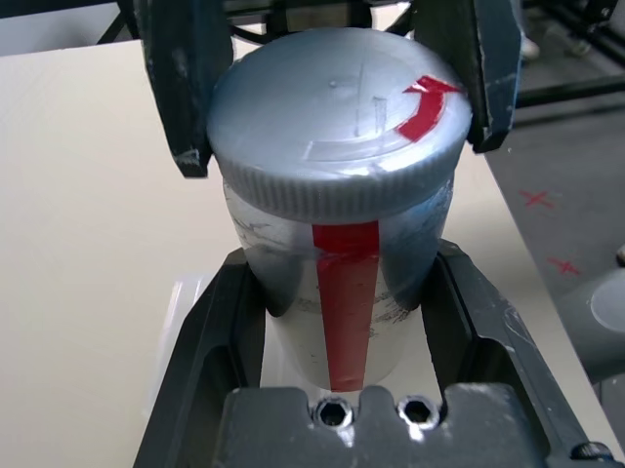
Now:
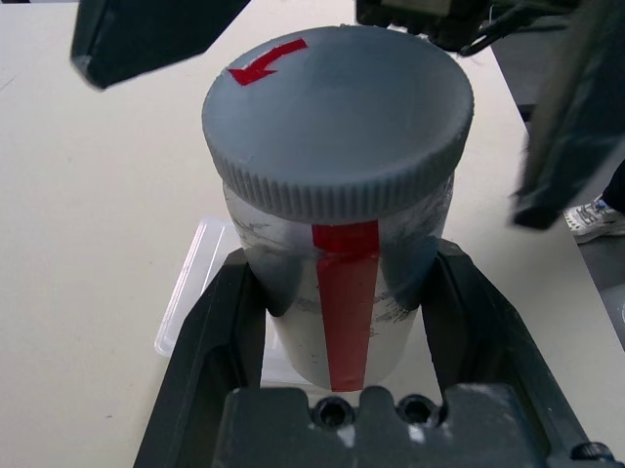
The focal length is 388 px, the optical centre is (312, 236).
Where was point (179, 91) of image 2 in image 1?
[143, 132]
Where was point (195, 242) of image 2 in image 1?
[171, 288]
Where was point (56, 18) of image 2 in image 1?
[13, 66]
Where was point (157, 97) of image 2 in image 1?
[122, 140]
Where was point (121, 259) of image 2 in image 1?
[99, 315]
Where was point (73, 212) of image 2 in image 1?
[47, 270]
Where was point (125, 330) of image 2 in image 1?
[109, 388]
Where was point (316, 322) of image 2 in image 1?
on the gripper
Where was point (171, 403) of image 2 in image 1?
on the gripper
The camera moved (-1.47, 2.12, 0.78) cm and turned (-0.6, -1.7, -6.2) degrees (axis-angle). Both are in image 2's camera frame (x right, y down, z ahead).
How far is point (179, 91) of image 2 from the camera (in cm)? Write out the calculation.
Same point in image 1: (143, 132)
Lens distortion: small
With the camera's turn undone = (143, 132) rotated by (0.6, 1.7, 6.2) degrees = (168, 112)
Shift in y = 112 - 91 = 21 px
Pixels from centre = 112 - 236 = -124 px
Depth = (focal length × move down - pixels from centre × move ahead) / shift = (388 × 2.12 - (-124) × 0.78) / 21 = (822.56 - (-96.72)) / 21 = 919.28 / 21 = 43.8 cm
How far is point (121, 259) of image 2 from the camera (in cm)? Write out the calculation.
Same point in image 1: (99, 315)
Lens distortion: small
With the camera's turn undone = (99, 315) rotated by (0.6, 1.7, 6.2) degrees = (107, 287)
Shift in y = 287 - 259 = 28 px
Pixels from centre = 287 - 236 = 51 px
Depth = (focal length × move down - pixels from centre × move ahead) / shift = (388 × 2.12 - 51 × 0.78) / 28 = (822.56 - 39.78) / 28 = 782.78 / 28 = 28.0 cm
